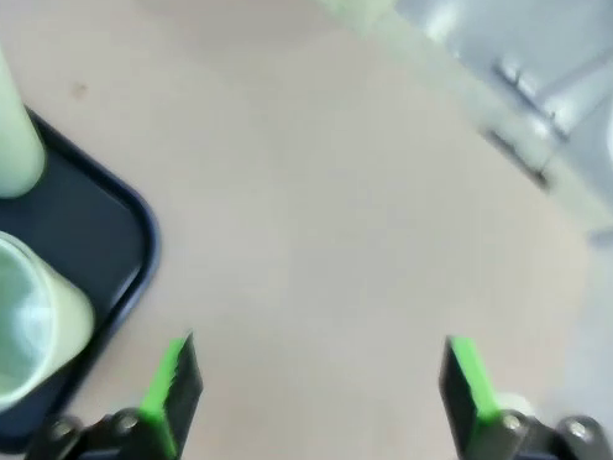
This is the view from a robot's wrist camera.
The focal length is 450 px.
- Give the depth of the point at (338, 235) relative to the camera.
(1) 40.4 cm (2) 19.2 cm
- 1
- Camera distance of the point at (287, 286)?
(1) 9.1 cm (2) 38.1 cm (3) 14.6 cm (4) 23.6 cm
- 2
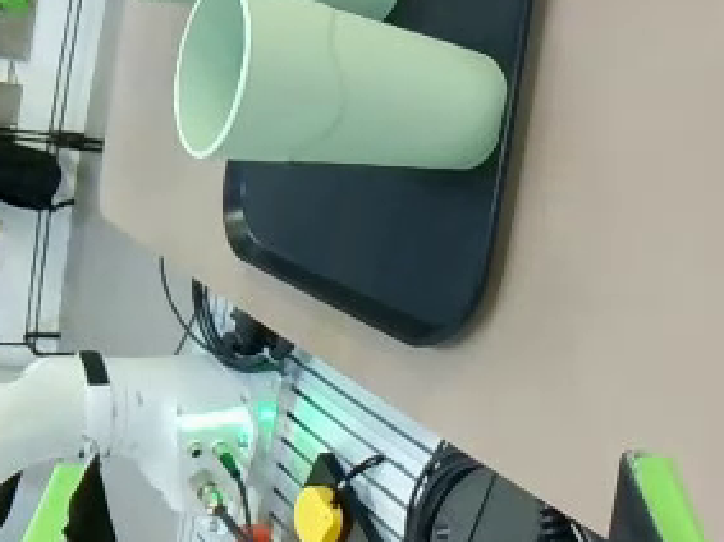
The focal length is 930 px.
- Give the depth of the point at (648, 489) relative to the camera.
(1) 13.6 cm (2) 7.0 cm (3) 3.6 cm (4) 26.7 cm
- 1
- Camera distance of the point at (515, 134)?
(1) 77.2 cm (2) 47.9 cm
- 2
